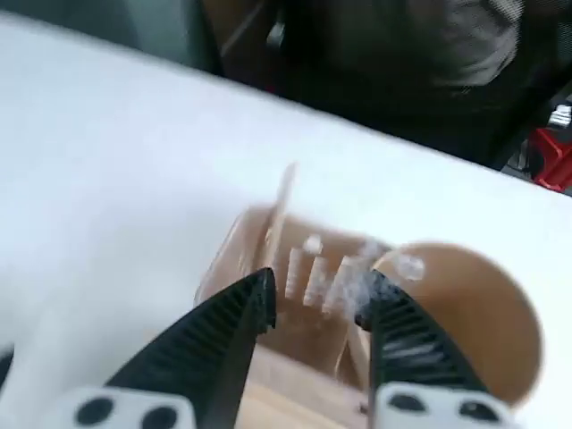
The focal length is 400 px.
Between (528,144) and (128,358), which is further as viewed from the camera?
(528,144)

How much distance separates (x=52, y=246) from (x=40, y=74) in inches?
8.88

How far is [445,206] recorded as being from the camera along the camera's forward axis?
402 mm

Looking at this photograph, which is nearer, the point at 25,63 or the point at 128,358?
the point at 128,358

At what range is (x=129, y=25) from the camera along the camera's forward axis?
3.198 ft

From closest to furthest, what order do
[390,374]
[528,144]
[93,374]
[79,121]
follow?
[390,374]
[93,374]
[79,121]
[528,144]

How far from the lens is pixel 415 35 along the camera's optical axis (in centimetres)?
58.0

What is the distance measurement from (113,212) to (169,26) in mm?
878

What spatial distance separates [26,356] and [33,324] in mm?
24

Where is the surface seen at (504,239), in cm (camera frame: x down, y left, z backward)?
(2.4, -20.0, -38.7)

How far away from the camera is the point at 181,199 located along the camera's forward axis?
0.39 metres

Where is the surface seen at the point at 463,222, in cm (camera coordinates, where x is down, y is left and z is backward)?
(0.8, -16.4, -39.4)

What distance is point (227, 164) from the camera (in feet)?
1.36

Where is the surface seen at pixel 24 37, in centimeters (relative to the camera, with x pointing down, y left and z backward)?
(-21.5, 32.9, -48.8)

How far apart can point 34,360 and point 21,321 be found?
36 mm

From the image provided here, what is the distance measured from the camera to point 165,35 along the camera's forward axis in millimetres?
1085

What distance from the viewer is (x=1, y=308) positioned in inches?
13.01

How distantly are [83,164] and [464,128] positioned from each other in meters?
0.57

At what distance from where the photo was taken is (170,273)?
35.4 centimetres

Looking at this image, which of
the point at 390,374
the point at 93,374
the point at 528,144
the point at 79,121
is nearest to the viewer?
the point at 390,374

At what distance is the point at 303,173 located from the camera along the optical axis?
41.4 cm

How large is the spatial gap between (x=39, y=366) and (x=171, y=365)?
11.47 inches

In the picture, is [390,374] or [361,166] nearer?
[390,374]
